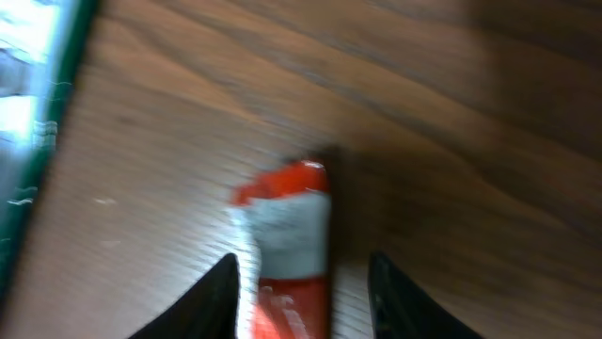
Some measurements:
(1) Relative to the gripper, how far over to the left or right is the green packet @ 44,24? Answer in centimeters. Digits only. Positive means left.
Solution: 10.2
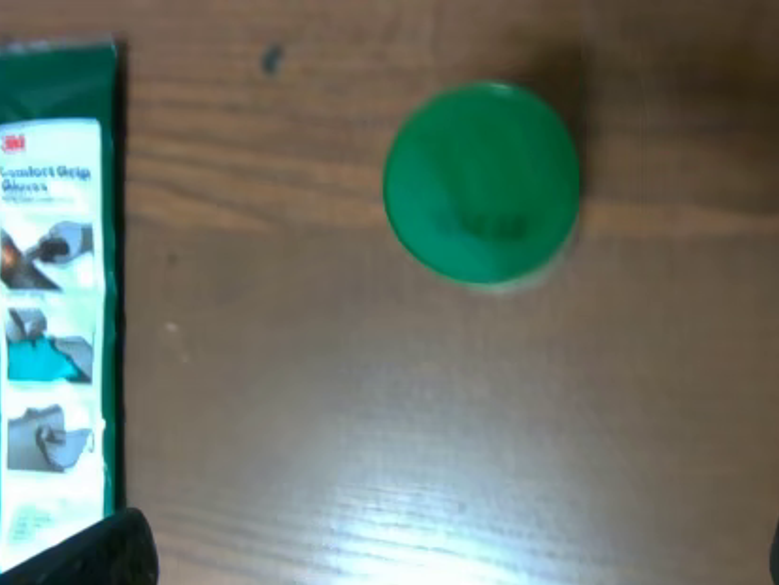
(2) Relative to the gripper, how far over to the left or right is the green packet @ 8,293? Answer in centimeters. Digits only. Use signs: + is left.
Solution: 23.2
